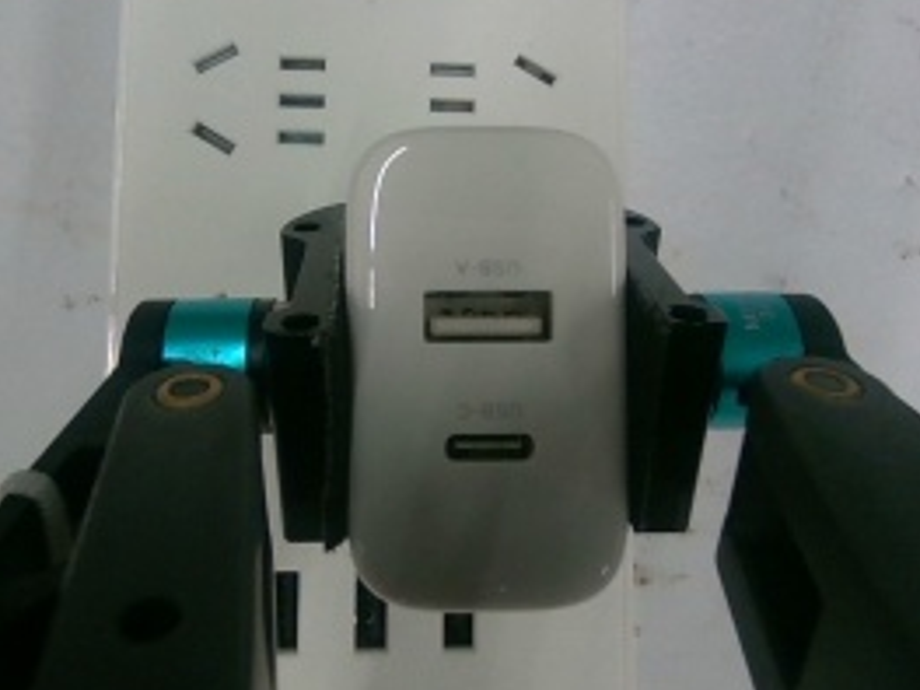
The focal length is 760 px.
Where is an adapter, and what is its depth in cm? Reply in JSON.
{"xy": [487, 204], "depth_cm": 9.3}
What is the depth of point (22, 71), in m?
0.152
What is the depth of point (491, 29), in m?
0.129
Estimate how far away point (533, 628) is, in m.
0.122
